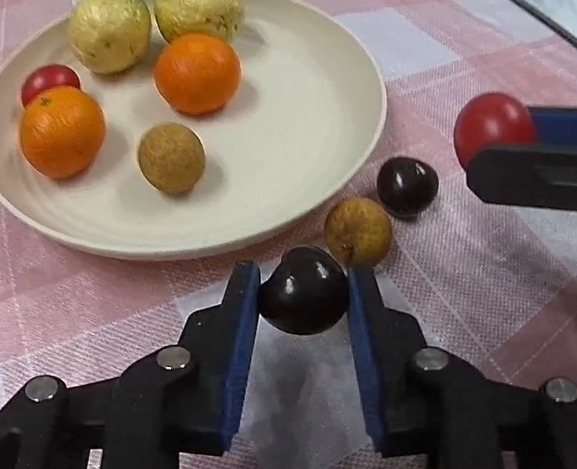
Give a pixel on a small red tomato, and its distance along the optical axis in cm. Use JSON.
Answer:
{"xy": [49, 82], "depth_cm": 20.7}

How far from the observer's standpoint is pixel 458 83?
0.277 meters

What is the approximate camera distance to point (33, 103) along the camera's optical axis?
7.22 inches

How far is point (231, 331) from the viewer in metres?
0.097

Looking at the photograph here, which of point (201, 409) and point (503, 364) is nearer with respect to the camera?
point (201, 409)

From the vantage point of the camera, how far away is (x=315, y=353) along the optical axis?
6.59 inches

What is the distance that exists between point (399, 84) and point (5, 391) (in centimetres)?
28.0

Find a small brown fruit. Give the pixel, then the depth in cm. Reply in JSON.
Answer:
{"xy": [172, 158], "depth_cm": 18.4}

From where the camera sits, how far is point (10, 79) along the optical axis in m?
0.215

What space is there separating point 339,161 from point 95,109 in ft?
0.410

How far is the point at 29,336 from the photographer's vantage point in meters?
0.158

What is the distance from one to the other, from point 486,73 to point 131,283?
281 mm

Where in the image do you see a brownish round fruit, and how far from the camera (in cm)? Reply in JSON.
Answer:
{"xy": [357, 232], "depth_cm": 17.6}

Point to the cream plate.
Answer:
(350, 157)

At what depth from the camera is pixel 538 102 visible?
10.86 inches

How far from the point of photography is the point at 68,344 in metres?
0.159

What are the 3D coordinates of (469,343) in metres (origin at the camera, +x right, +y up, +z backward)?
(0.076, -0.048, -0.171)

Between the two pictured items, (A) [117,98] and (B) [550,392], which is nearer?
(B) [550,392]

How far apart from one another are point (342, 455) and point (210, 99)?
181mm

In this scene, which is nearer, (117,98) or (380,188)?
(380,188)

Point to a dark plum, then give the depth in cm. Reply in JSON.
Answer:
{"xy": [304, 301], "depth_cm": 12.5}

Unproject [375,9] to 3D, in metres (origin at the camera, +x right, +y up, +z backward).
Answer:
(0.073, 0.188, -0.330)
